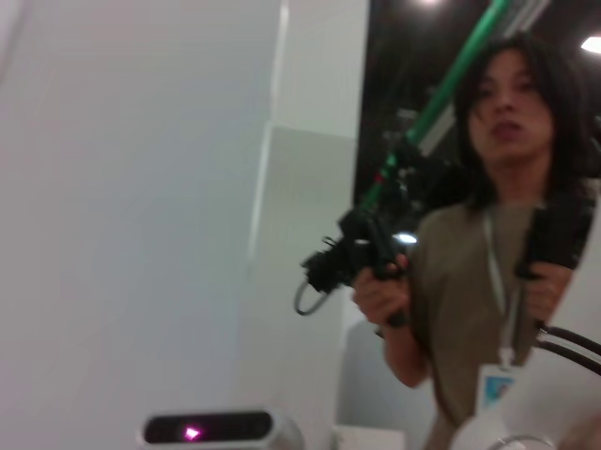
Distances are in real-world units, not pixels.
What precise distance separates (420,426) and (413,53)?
325.5 cm

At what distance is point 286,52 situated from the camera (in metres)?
2.123

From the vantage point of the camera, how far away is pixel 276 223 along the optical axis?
1.856 metres

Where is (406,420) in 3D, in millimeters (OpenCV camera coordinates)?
(435, 753, 2240)

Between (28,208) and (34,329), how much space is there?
162mm

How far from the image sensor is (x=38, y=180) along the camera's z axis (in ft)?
2.539

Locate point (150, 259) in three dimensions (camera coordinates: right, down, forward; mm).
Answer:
(-189, 42, 755)

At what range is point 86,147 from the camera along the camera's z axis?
0.801m

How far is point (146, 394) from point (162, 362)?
0.134ft

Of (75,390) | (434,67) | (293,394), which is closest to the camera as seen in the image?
(75,390)

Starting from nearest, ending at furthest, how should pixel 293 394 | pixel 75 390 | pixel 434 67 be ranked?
pixel 75 390 < pixel 293 394 < pixel 434 67

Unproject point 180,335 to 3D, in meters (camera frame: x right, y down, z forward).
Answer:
(-0.144, 0.137, 0.727)

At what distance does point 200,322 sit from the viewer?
736 mm

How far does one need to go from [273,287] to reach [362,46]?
40.14 inches

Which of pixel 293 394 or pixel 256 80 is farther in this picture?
pixel 293 394

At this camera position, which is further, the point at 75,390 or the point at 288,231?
the point at 288,231

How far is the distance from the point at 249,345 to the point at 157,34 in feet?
3.456

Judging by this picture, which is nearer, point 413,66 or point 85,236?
point 85,236

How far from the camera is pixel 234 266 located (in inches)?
30.30

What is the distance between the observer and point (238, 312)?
75.0 cm

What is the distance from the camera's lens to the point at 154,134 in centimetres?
82.2

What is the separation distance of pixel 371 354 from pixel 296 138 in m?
1.371

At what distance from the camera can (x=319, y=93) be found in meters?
2.070
